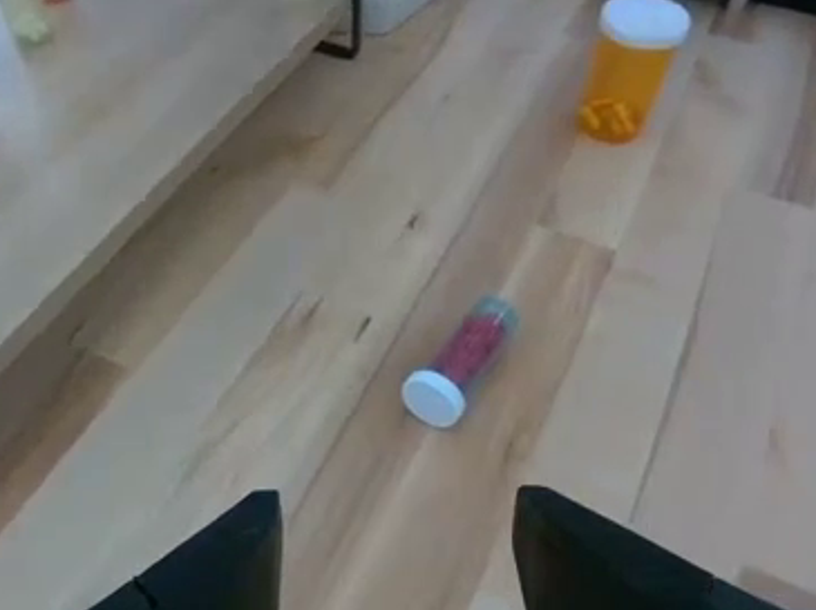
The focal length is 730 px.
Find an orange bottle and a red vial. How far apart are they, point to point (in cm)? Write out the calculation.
Orange bottle: at (644, 21), depth ≈ 38.0 cm
Red vial: at (441, 385), depth ≈ 29.6 cm
Gap across the image ≈ 22.9 cm
Depth gap = 38.0 − 29.6 = 8.4 cm
Straight-line distance = √(gap across the image² + depth gap²) = √(22.9² + 8.4²) = 24.4 cm
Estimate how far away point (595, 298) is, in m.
0.354
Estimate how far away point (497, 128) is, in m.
0.432
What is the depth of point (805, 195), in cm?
39.5
